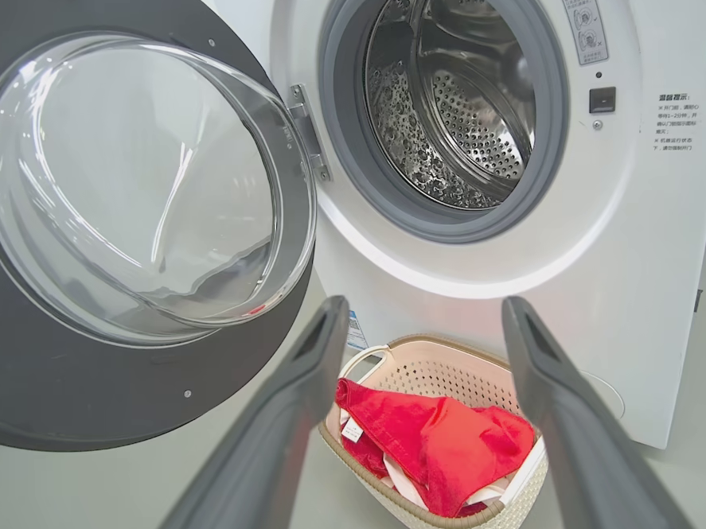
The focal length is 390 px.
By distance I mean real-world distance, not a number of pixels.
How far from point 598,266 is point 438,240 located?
0.216 m

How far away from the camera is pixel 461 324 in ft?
1.888

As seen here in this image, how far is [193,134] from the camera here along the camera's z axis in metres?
0.435

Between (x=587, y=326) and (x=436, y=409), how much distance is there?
0.820 ft

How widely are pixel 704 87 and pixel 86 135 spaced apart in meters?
0.514

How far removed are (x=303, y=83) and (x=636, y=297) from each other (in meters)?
0.526

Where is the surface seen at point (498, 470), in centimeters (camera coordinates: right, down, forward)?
(18.1, 26.0, 44.3)

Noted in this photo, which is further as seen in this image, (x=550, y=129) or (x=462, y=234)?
(x=462, y=234)

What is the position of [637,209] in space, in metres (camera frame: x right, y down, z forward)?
(0.279, -0.057, 0.351)

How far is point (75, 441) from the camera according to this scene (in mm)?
348

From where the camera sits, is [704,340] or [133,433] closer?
[133,433]

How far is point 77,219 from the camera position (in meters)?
0.352

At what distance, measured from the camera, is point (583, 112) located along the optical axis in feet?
1.199

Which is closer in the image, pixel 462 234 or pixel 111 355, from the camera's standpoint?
pixel 111 355

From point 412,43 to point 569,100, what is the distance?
55.0cm

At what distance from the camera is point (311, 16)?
54.1 cm

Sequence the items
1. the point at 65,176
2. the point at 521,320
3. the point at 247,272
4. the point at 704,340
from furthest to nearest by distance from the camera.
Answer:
the point at 704,340 > the point at 247,272 > the point at 65,176 > the point at 521,320

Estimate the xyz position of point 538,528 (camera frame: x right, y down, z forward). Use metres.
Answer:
(0.241, 0.349, 0.445)

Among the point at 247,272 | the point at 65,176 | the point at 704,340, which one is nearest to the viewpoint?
the point at 65,176

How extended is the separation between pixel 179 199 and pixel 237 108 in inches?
5.18

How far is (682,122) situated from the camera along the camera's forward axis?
299mm

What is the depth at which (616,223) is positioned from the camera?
14.54 inches

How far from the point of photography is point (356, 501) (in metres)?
0.570
